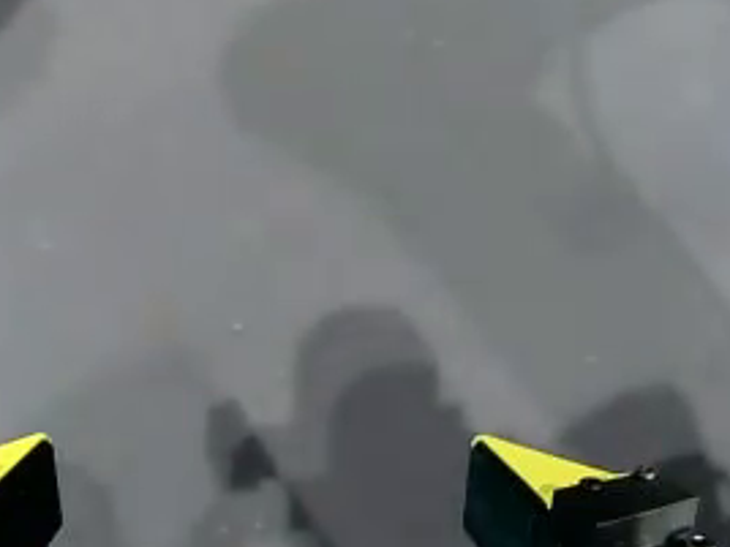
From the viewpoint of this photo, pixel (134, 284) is 30.0 cm away.
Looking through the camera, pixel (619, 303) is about 29.1 cm away.
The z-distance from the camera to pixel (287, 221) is 30.6 cm.
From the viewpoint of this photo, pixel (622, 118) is 31.4 cm away.
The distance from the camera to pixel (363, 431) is 28.0 cm.
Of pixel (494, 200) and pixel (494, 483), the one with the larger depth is pixel (494, 200).
